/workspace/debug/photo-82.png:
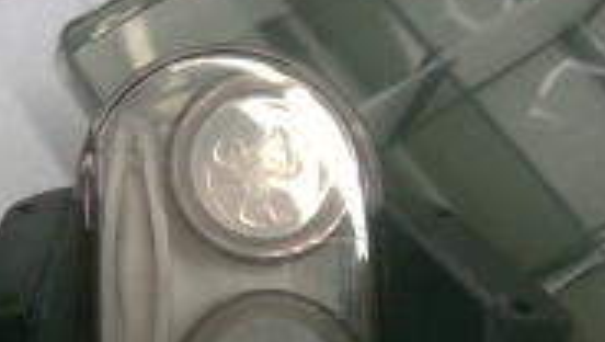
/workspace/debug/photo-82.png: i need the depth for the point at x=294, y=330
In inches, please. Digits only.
3

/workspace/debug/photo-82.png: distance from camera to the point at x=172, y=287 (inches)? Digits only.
3

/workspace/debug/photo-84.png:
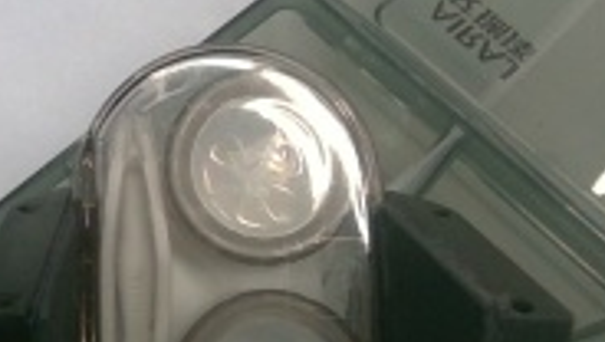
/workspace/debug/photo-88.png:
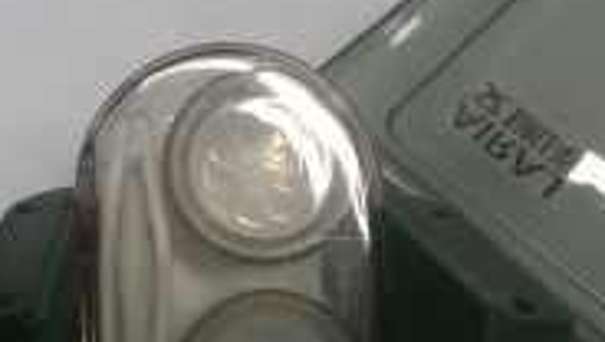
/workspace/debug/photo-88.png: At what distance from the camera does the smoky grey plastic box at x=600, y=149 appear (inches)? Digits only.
7

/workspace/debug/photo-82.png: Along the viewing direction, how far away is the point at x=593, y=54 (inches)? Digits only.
8

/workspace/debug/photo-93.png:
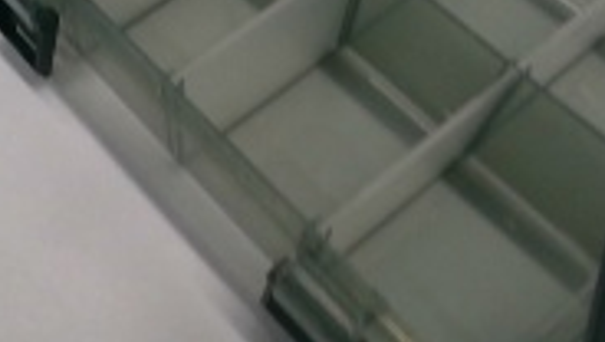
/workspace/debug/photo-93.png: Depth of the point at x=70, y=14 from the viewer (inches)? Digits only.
7

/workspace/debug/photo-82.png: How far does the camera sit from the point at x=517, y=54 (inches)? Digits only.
8

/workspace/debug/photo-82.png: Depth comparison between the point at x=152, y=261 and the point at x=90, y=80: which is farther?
point at x=90, y=80

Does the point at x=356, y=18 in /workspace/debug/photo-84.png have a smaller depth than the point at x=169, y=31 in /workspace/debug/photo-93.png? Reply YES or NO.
YES

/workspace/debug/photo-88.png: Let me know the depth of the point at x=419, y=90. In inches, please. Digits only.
7

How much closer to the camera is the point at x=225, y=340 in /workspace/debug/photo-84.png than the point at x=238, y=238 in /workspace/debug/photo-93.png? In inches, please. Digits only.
5

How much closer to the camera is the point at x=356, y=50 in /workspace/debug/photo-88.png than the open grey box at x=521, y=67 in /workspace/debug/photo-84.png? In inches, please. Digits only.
1

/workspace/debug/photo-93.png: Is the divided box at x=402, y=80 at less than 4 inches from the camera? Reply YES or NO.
NO

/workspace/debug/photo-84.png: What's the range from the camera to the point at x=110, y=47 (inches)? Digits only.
8

